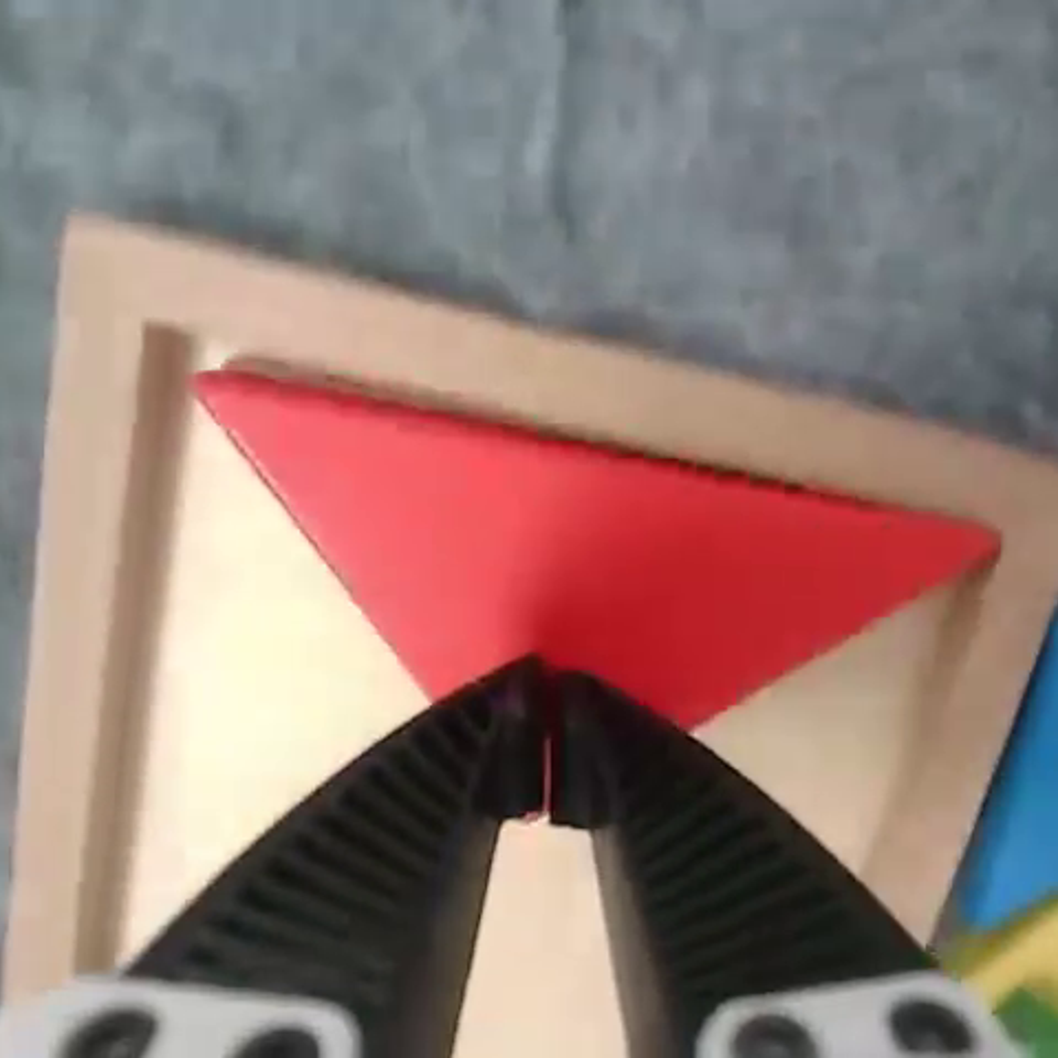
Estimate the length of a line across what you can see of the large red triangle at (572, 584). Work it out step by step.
Physical size ≈ 2.7 cm
Edge pixels: (555, 665), (602, 443)
Size in the image = √((602 - 555)² + (665 - 443)²) = 227 px
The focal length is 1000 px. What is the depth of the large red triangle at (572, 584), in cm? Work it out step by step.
Distance from the camera = focal length × physical size / size in the image = 1000 × 2.7 / 227 = 11.9 cm
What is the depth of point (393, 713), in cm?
12.7
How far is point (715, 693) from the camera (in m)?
0.12
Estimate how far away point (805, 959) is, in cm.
8.1
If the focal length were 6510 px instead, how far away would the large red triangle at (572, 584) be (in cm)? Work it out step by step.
Distance from the camera = focal length × physical size / size in the image = 6510 × 2.7 / 227 = 77.4 cm
